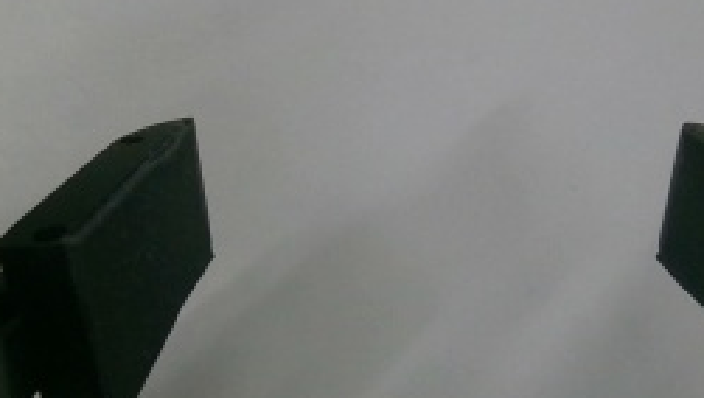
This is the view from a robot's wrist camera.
Which has the larger distance to the camera, the surface at <138, 7> or the surface at <590, 376>? Answer in a sentence.
The surface at <138, 7> is farther.
Compute the norm of the vector from the surface at <618, 228> to the surface at <337, 189>. (Unit: cm) Tell me briefly.
6.9cm
Checking: how far is the surface at <337, 189> from my camera right now? (Unit: cm) Tell me briefly.
Roughly 14.3cm from the viewpoint.
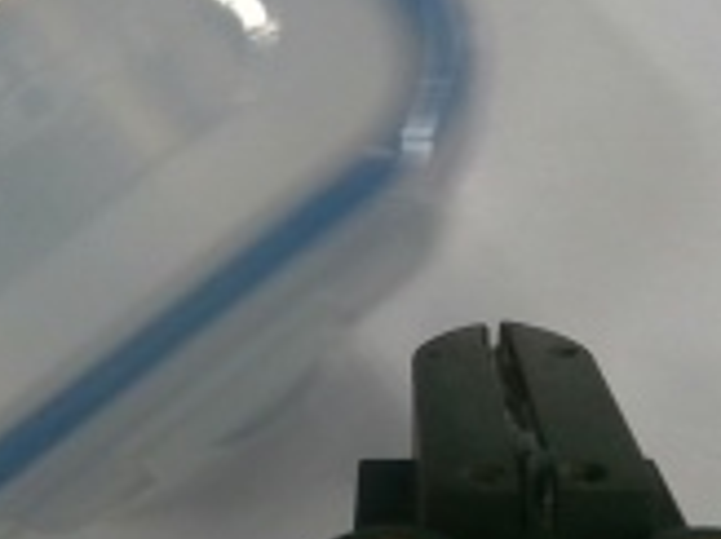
Which has the larger distance to the camera, the surface at <148, 46> or the surface at <497, 519>? Answer in a sentence.
The surface at <148, 46> is farther.
Compute the norm of the vector from the surface at <497, 519> to the surface at <112, 430>. (Unit: cm) Tell me briefly.
4.2cm
Checking: how far is the surface at <661, 156> from my camera right now? (Unit: cm) Tell me briefly.
Roughly 15.0cm from the viewpoint.
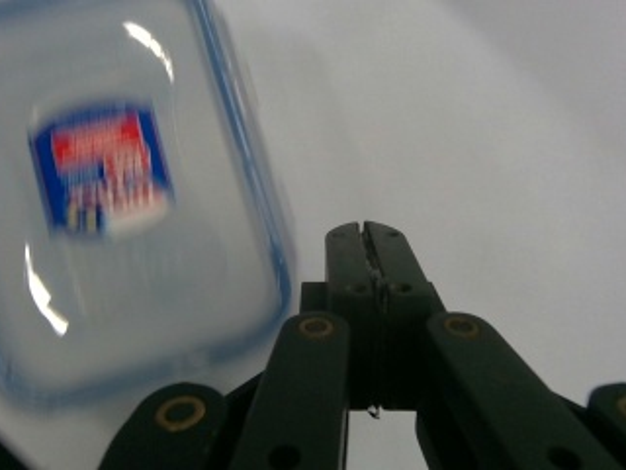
Which has the larger distance to the camera, the surface at <24, 126> or the surface at <405, 306>? Answer in a sentence.
The surface at <24, 126> is farther.
Compute the norm of the vector from the surface at <161, 104> to the surface at <253, 253>. (Unit: cm) Tell me briefly.
7.5cm
Checking: how far is the surface at <153, 124> from my camera right now? (Unit: cm) Tell me briefly.
Roughly 18.4cm from the viewpoint.
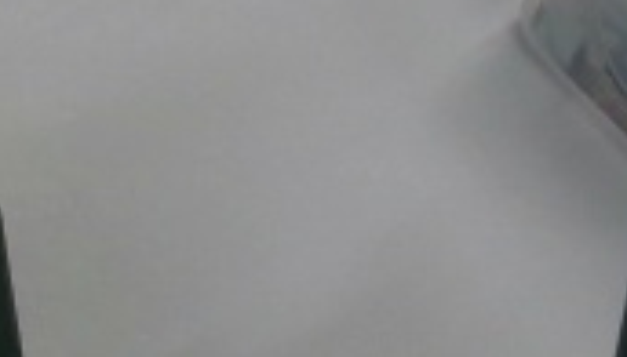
Compute the norm of the vector from the surface at <359, 249> to the surface at <486, 198>. (Unit: cm) Tell me briefly.
3.4cm
Checking: how far is the surface at <173, 162> from my camera right now? (Unit: cm) Tell me briefly.
Roughly 17.0cm from the viewpoint.
